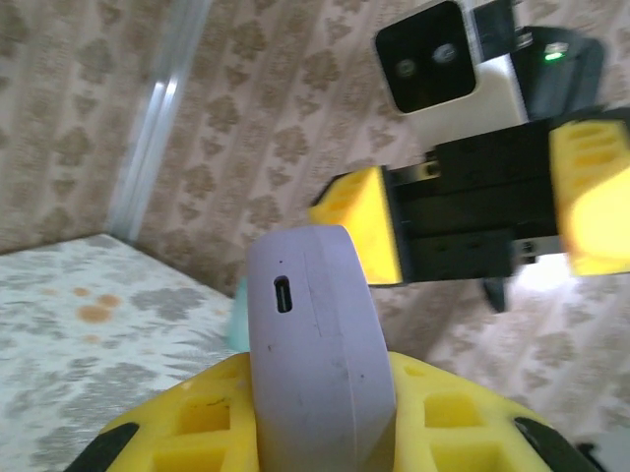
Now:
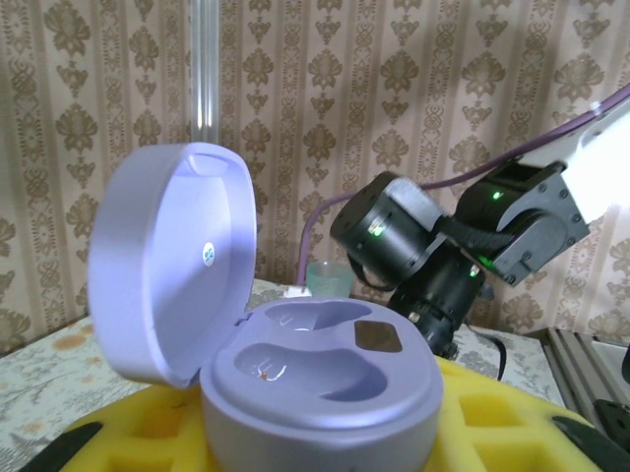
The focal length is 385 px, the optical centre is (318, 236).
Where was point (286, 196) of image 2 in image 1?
[237, 189]
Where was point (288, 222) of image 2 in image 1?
[230, 219]
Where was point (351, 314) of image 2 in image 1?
moved
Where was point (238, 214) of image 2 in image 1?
moved
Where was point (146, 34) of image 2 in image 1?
out of view
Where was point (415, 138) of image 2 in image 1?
hidden
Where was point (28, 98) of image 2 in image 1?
out of view
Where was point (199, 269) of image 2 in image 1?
moved
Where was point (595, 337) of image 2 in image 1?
hidden
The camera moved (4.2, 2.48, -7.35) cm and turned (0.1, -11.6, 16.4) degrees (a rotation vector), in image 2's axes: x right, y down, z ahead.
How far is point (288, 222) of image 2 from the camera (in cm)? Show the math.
Match in image 1: (230, 219)
Lens distortion: small
With the camera's turn undone = (230, 219) rotated by (-0.1, 11.6, -16.4) degrees = (307, 234)
Shift in x = 307 - 288 = 19 px
Pixels from centre = 307 - 318 = -11 px
Depth = (focal length * move right - pixels from centre * move ahead) / shift = (385 * 4.2 - (-11) * (-7.35)) / 19 = (1617 - 80.85) / 19 = 1536.15 / 19 = 80.9 cm
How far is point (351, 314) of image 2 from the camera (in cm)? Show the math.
Match in image 1: it moved, so can't triangulate
Estimated depth ~ 9.1 cm
